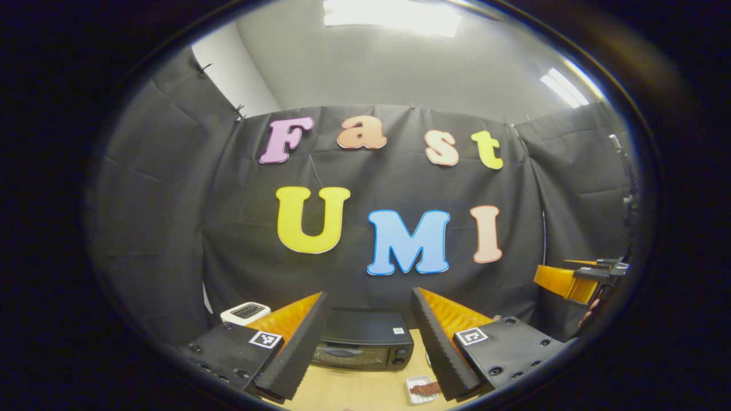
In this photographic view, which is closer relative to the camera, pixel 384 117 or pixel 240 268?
pixel 240 268

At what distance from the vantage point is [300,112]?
969 mm

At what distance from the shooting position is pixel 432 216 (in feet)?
2.551

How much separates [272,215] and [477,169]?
1079mm

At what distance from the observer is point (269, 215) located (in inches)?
30.69

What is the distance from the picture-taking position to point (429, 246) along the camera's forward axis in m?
0.741

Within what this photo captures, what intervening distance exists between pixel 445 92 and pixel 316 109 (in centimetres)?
187.8

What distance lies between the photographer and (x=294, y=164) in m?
0.863

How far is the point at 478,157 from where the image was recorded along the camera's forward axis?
854 millimetres

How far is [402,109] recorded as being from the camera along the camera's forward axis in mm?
945

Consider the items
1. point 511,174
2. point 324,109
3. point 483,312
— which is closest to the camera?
point 483,312

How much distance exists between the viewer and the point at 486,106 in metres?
1.766

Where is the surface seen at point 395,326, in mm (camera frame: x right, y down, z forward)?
(94, 438, 472)

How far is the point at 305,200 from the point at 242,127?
2.755 feet

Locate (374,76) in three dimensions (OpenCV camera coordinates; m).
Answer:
(0.107, -1.884, 1.747)

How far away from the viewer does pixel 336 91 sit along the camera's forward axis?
2.021 meters

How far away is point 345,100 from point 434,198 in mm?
2276

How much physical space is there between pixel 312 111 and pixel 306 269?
1021 millimetres

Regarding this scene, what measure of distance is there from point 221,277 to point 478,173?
1543 millimetres

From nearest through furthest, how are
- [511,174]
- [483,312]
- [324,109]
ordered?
[483,312], [511,174], [324,109]

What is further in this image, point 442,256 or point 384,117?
point 384,117

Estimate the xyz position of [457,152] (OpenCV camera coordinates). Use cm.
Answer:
(49.3, -34.0, 86.5)

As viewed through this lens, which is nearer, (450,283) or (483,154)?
(450,283)
